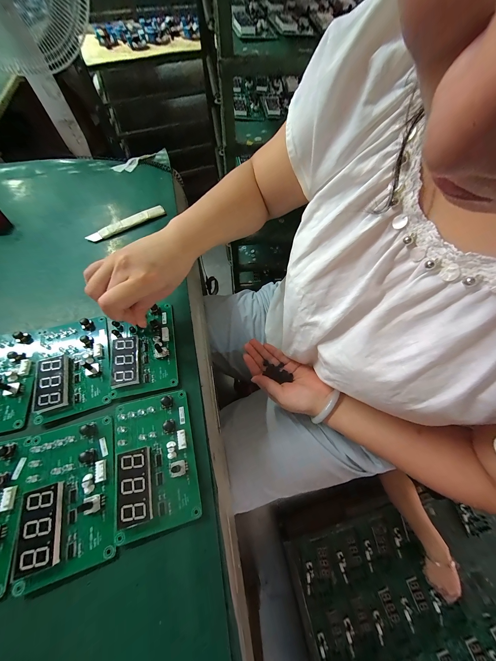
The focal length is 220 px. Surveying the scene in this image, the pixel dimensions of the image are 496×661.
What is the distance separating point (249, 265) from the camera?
2.662 ft

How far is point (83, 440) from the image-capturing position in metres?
0.233

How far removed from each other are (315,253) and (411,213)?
0.093 metres

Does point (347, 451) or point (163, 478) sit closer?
point (163, 478)

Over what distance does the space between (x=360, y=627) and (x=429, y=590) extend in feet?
0.692

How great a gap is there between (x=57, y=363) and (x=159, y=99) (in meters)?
1.508

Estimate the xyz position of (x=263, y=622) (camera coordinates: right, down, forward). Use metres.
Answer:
(0.051, 0.940, 0.719)

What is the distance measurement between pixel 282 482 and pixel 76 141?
4.124ft

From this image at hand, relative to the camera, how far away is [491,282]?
15.6 cm

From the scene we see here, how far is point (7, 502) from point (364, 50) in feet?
1.600

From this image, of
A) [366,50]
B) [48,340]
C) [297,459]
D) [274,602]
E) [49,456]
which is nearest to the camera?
[366,50]

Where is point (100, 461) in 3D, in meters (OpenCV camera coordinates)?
(-0.146, 0.129, 0.221)

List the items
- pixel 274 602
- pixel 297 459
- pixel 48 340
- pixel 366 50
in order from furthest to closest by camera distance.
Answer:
1. pixel 274 602
2. pixel 297 459
3. pixel 48 340
4. pixel 366 50

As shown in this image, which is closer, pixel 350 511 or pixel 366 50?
pixel 366 50

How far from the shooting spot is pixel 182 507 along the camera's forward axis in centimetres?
20.9

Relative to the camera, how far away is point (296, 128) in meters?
0.229

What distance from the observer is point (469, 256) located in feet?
0.526

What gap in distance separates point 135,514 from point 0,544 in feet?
0.382

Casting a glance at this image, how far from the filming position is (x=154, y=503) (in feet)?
0.682

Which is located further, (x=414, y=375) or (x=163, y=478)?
(x=163, y=478)

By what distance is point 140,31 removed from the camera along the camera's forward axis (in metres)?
1.091

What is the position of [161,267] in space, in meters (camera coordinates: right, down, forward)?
(-0.091, -0.066, 0.236)

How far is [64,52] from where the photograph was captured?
0.588m
